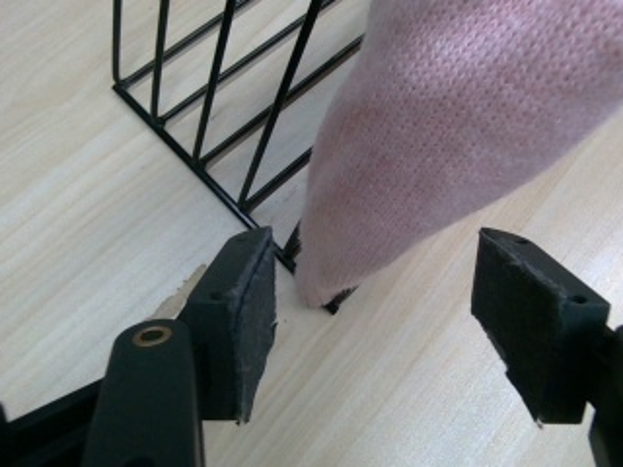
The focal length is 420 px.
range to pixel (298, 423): 182 millimetres
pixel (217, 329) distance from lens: 74 millimetres
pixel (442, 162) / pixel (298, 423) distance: 142 millimetres
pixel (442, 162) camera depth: 80 millimetres
